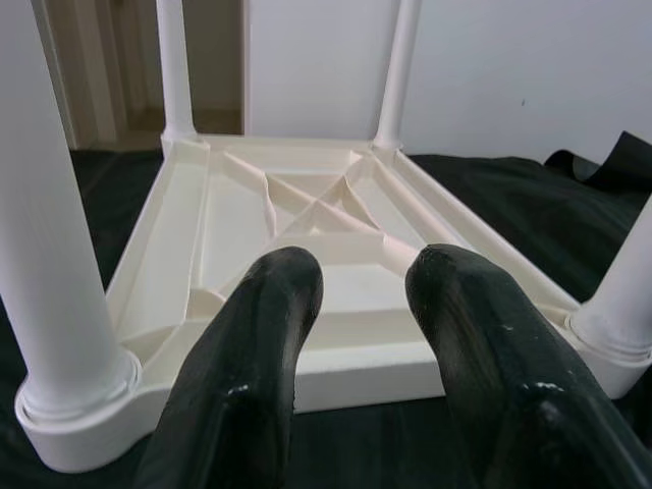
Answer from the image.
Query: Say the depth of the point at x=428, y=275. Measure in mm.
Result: 92 mm
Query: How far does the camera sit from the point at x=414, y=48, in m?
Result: 0.639 m
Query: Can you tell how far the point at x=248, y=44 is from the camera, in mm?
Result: 610 mm
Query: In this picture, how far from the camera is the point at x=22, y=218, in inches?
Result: 5.5 in
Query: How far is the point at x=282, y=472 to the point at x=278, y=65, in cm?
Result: 64.4 cm
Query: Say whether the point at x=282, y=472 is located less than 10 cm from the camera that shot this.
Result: Yes
